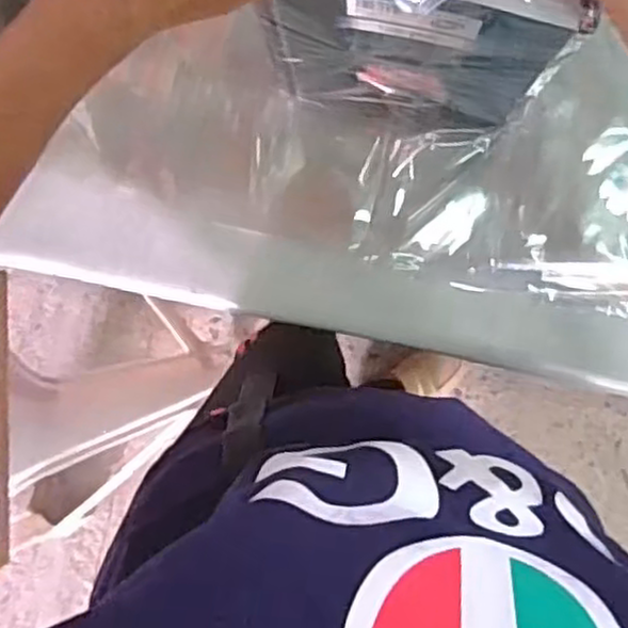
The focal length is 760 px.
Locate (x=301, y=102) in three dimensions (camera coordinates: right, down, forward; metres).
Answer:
(-0.006, -0.144, 0.511)

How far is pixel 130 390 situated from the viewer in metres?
1.086

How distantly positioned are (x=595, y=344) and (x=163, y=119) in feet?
1.095

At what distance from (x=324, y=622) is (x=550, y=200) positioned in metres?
0.357

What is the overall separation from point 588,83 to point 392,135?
14.4cm

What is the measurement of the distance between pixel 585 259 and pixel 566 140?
0.086 meters

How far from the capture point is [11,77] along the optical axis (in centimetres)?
29.9

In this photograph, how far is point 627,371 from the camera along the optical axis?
0.518 m

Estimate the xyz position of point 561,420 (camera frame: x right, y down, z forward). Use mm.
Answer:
(431, 180, 1281)

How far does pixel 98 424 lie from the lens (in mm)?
1052

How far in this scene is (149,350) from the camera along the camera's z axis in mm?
1271

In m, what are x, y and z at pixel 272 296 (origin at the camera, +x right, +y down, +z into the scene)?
(-0.024, -0.014, 0.528)

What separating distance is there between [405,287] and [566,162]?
14.6 cm

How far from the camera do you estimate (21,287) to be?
127.7 cm

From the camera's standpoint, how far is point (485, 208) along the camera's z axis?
0.511 metres

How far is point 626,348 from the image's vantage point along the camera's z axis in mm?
516

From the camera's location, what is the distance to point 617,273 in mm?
507
